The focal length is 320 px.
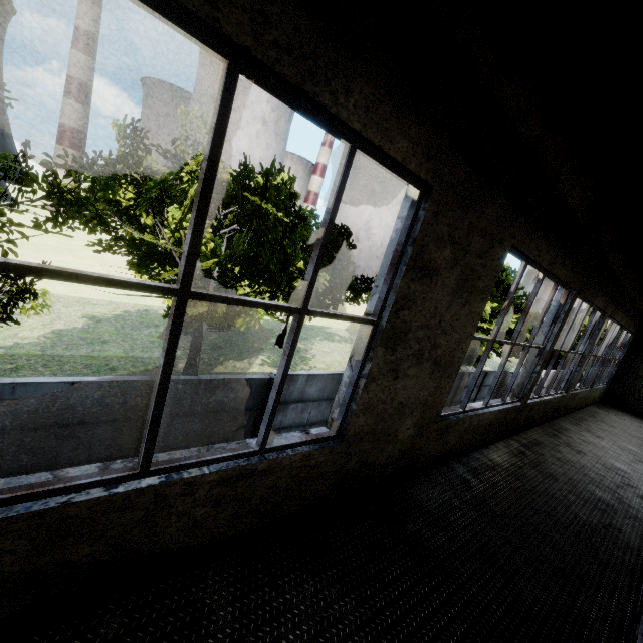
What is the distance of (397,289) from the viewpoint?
3.05 m

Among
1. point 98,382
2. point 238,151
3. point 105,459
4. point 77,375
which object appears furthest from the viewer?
point 238,151

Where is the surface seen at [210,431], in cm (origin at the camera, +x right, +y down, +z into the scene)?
(-277, 274, 801)

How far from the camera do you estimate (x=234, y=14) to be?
155cm

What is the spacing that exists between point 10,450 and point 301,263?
948 centimetres

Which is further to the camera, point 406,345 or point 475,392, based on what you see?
point 475,392

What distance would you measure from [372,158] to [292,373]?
738 centimetres

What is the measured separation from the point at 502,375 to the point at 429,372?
756 inches

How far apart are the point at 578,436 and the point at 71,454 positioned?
1258cm

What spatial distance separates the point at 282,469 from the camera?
2.93 meters

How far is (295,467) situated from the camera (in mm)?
3035

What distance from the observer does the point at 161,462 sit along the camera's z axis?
7.50ft

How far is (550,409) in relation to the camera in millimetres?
9156

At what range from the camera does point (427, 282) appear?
330 cm

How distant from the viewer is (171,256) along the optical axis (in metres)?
11.4

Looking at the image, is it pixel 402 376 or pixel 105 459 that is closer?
pixel 402 376

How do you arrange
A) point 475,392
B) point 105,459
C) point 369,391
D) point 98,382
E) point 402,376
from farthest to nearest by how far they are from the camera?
point 475,392, point 105,459, point 98,382, point 402,376, point 369,391

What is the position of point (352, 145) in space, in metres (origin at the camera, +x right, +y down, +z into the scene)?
(0.22, -1.25, 2.28)

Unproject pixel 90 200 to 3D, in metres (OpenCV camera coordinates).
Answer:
(-6.16, -3.24, 8.59)

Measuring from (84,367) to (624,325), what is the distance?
2115 centimetres

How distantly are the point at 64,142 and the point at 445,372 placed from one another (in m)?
75.5

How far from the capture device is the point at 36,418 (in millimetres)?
5637

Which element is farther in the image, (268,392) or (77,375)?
(77,375)
